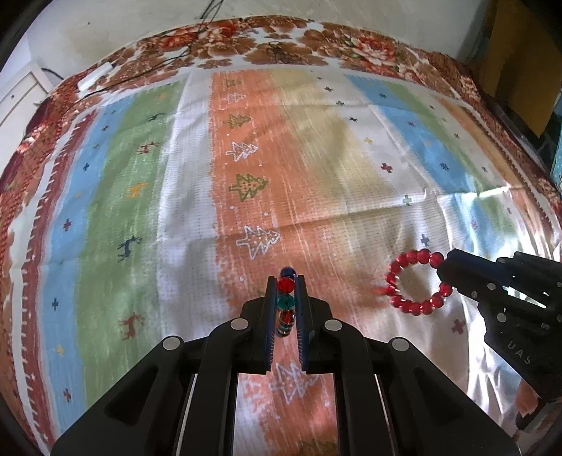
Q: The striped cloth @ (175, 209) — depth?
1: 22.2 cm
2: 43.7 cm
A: 1: 22.2 cm
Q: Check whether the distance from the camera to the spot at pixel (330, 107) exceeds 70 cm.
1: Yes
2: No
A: 2: No
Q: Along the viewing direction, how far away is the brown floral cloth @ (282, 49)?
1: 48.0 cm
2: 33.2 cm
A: 1: 48.0 cm
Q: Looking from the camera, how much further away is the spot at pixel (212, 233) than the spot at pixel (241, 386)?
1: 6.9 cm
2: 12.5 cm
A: 1: 6.9 cm
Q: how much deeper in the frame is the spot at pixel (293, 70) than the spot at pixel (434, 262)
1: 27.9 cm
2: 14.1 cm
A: 1: 27.9 cm
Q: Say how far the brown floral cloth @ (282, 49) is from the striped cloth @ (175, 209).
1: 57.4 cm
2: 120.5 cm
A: 1: 57.4 cm
